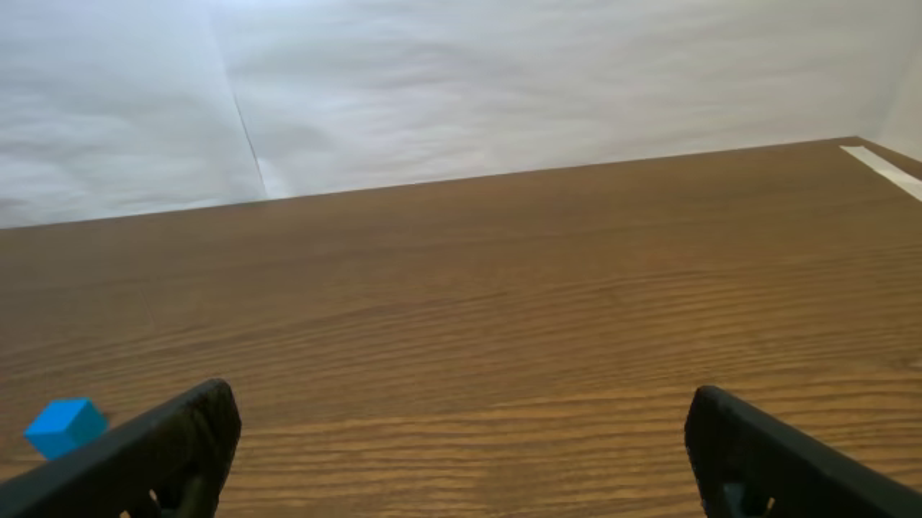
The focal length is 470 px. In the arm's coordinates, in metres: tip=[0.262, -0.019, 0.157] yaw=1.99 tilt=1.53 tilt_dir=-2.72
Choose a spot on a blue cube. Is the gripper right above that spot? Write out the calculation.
Blue cube: pixel (65, 423)
Going straight down, the gripper lands: below the image
Gap right in the image ≈ -0.269 m
Gap up in the image ≈ 0.130 m
Image right, in the arm's axes = (cos(yaw), sin(yaw)) = (cos(1.99), sin(1.99)) = (-0.407, 0.913)
Image up, in the arm's axes = (-sin(yaw), cos(yaw)) = (-0.913, -0.407)
Move = gap right × image right + gap up × image up = -0.269 × (-0.407, 0.913) + 0.130 × (-0.913, -0.407) = (-0.009, -0.299) m
Target = tip + move = (0.262, -0.019) + (-0.009, -0.299) = (0.253, -0.318) m
Distance to move = √((-0.009)² + (-0.299)²) = 0.299 m
Lined up (within 0.02 m)? 0.299 ≥ 0.02, so no
